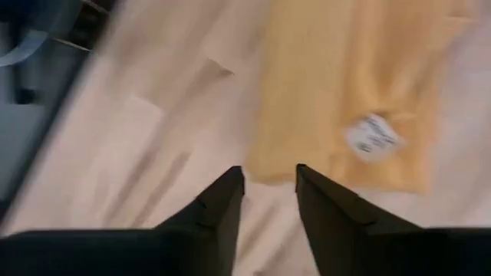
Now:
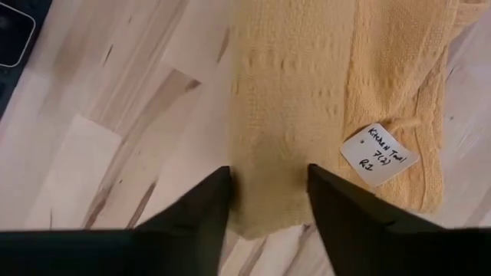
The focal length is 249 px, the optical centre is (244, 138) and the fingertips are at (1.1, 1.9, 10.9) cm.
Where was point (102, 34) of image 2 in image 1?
[157, 27]
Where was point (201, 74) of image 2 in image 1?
[233, 65]
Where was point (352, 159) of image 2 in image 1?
[351, 142]
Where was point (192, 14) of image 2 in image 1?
[230, 16]
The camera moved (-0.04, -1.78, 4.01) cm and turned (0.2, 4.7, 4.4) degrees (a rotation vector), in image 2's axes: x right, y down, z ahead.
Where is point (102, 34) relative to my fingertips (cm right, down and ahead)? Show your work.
Same point in image 1: (157, 27)
Lens distortion: small
Without the rotation = (157, 27) rotated by (-0.2, -4.7, -4.4) degrees = (125, 32)
Shift in x = 125 - 102 = 23 px
Pixels from centre = 125 - 244 = -119 px
Depth = (focal length * move right - pixels from centre * move ahead) / shift = (249 * (-0.04) - (-119) * 4.01) / 23 = (-9.96 - (-477.19)) / 23 = 467.23 / 23 = 20.3 cm
Right of the camera: about -11.7 cm
Down from the camera: about -8.6 cm
Offset = (right, down, depth) - fingertips = (-11.7, -8.6, 20.3) - (1.1, 1.9, 10.9) = (-12.8, -10.5, 9.4) cm
Between the fingers? no
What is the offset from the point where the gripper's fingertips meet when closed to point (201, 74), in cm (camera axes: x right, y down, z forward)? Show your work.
Same point in image 1: (233, 65)
Lens distortion: small
Without the rotation = (233, 65) rotated by (-0.2, -4.7, -4.4) degrees = (207, 67)
Shift in y = 67 - 74 = -7 px, too small to triangulate
Depth by eye: about 20.4 cm
Right of the camera = (x - centre x) * depth / focal length = (201 - 244) * 20.4 / 249 = -3.5 cm
Down from the camera = (y - centre y) * depth / focal length = (74 - 138) * 20.4 / 249 = -5.2 cm
Offset = (right, down, depth) - fingertips = (-3.5, -5.2, 20.4) - (1.1, 1.9, 10.9) = (-4.6, -7.1, 9.5) cm
Between the fingers? no
